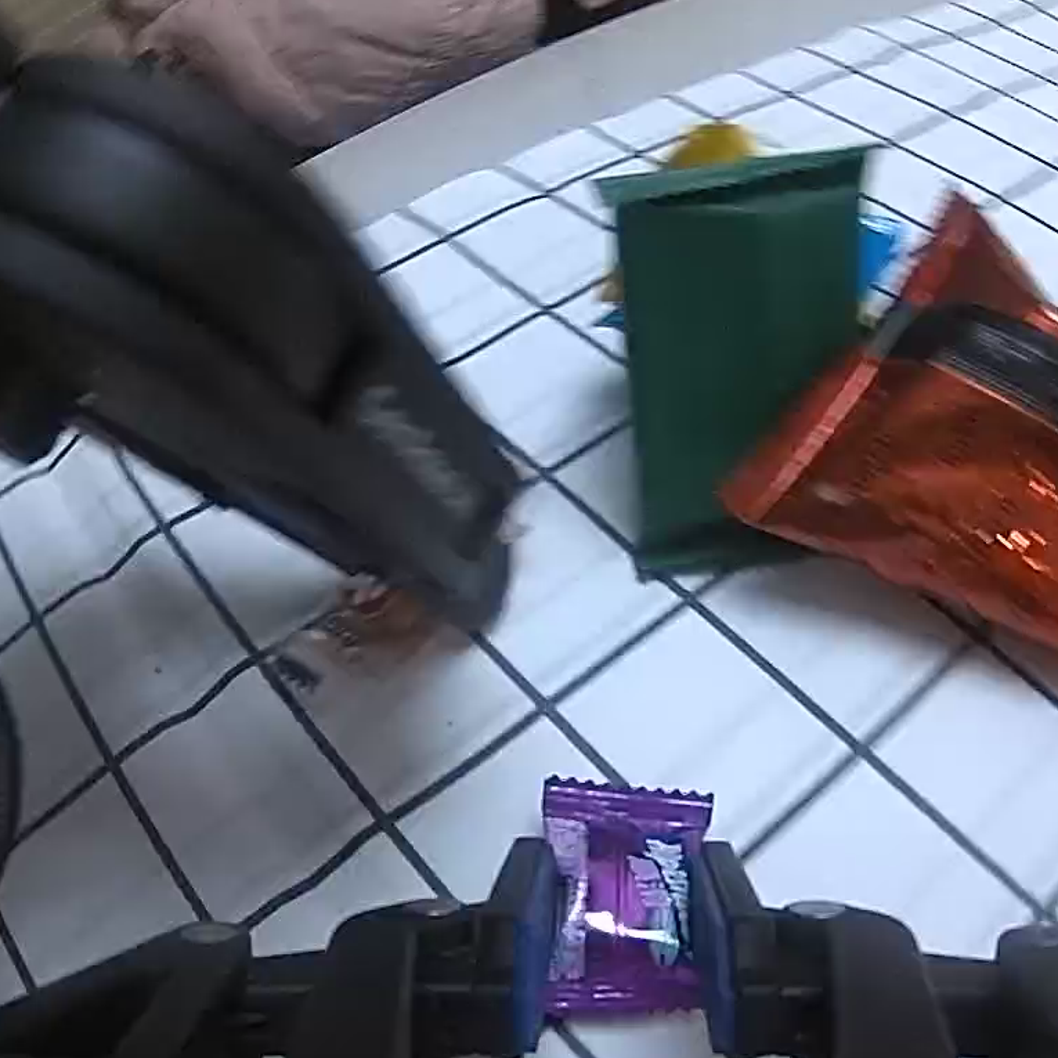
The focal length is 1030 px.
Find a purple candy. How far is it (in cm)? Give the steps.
Location: (627, 845)
Opposite edges: (611, 1013), (628, 788)
Apparent size = √((628 - 611)² + (1013 - 788)²) = 226 px
Real size ≈ 3.5 cm
Distance = focal length × real size / apparent size = 1030 × 3.5 / 226 = 16.0 cm
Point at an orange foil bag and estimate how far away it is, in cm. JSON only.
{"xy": [995, 458], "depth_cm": 18.4}
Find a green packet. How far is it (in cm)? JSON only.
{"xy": [741, 259], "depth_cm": 18.2}
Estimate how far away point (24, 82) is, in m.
0.069
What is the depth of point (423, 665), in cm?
20.8
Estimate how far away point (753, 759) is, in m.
0.196
